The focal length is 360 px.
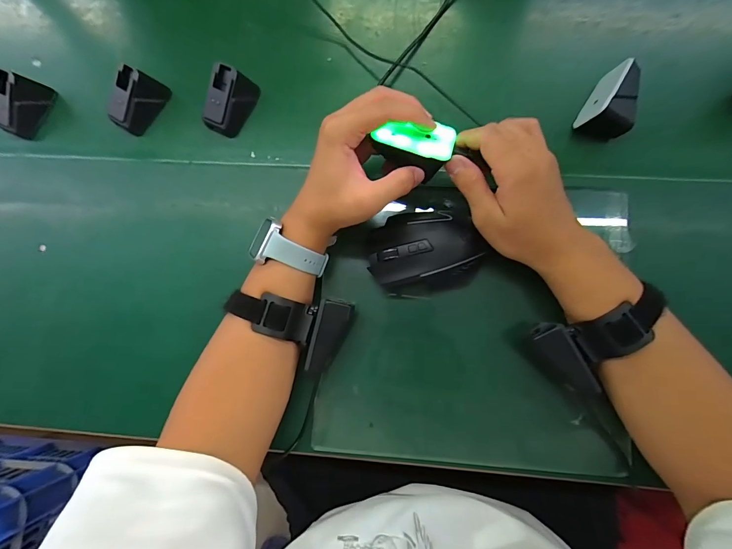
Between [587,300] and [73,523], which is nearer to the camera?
[73,523]

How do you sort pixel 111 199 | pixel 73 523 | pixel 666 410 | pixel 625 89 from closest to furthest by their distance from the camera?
pixel 73 523 → pixel 666 410 → pixel 625 89 → pixel 111 199

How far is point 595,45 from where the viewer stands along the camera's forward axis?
392mm

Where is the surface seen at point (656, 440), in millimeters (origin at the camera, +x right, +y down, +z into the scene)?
(242, 138, 296)

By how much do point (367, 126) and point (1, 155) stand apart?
445 mm

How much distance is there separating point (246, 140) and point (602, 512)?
69.5 cm

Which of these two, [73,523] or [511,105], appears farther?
[511,105]

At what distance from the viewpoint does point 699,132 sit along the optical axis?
1.308ft

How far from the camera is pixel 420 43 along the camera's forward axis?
409mm

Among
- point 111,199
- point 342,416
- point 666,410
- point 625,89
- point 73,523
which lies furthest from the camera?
point 342,416

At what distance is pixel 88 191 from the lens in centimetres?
39.9

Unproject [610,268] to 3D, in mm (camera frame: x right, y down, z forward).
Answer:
(201, -5, 292)

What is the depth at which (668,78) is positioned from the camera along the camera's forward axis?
1.242 feet

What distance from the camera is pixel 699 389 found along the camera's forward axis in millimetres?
258

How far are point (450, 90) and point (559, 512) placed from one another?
2.136 feet

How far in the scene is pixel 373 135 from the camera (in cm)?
29.3

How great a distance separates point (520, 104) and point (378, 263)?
24.8 centimetres

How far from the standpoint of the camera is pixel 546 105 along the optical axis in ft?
1.280

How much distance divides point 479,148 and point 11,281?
498 millimetres

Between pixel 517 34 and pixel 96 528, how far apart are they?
0.573m

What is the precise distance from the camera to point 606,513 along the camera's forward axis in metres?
0.504

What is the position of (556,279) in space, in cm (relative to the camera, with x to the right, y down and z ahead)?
(16.5, 0.4, 30.6)

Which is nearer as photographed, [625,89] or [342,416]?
[625,89]
